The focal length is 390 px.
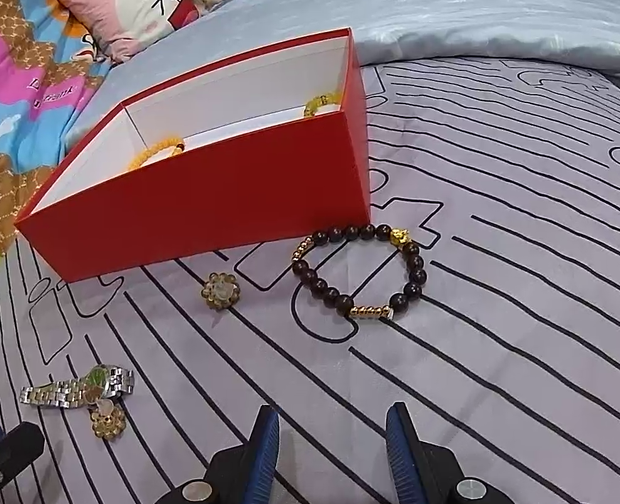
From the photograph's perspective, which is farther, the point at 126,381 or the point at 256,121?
the point at 256,121

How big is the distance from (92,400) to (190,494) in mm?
130

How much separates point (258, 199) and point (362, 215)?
0.169 ft

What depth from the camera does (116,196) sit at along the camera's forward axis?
19.0 centimetres

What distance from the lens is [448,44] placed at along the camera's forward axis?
0.34 meters

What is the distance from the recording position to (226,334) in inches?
6.96

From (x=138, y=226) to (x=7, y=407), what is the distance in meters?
0.16

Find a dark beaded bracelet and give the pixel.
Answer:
(360, 273)

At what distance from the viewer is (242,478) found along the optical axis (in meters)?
0.08

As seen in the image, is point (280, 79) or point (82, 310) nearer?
point (82, 310)

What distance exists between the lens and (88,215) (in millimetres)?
202

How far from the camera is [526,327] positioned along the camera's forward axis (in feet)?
0.44

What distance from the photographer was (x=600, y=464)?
89mm

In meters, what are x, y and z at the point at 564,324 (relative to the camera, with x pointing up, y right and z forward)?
(-0.025, 0.101, 0.130)

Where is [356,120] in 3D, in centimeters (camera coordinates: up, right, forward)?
(7.2, 2.4, 20.3)

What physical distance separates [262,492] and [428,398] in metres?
0.07

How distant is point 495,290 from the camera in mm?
151

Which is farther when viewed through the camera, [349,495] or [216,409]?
[216,409]
